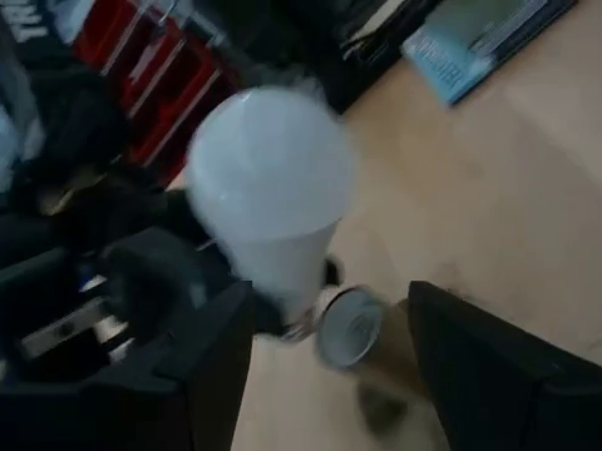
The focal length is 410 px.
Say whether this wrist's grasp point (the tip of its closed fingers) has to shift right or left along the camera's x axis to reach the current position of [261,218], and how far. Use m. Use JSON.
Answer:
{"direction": "left", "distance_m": 0.023}

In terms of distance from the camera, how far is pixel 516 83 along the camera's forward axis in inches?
11.77

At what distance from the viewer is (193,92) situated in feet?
9.450

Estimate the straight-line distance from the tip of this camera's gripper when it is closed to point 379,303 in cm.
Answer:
8.0

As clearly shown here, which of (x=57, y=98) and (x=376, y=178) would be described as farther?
(x=376, y=178)

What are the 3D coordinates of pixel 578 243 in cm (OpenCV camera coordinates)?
(14.1, 0.9, 20.4)

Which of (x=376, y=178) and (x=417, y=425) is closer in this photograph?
(x=417, y=425)

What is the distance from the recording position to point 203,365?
6.4cm

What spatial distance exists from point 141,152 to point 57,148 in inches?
120.90

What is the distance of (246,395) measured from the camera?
356 mm

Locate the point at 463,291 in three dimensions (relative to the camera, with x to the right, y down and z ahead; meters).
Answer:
(0.097, 0.039, 0.242)

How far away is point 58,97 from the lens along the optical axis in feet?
0.803

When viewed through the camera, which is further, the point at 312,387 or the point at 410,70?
the point at 410,70

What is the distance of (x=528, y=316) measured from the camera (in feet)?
0.673

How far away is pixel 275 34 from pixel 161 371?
0.445m

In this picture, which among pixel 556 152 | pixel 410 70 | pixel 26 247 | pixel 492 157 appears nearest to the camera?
pixel 26 247

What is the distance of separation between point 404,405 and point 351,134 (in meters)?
0.311

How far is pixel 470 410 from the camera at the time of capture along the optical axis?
80 millimetres

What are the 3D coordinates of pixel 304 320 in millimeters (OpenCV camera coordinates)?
(1, 39, 168)

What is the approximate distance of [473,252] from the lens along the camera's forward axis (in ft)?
0.822

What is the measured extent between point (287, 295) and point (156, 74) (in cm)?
302.7

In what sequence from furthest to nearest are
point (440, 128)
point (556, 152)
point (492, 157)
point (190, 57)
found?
point (190, 57), point (440, 128), point (492, 157), point (556, 152)

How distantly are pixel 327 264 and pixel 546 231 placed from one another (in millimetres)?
130

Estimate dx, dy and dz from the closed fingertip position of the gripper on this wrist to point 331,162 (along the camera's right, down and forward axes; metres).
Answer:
(0.001, -0.042, 0.030)

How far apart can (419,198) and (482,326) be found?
24.9cm

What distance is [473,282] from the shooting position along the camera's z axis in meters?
0.239

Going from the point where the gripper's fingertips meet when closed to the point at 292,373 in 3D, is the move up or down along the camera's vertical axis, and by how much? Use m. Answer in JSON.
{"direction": "down", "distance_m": 0.099}
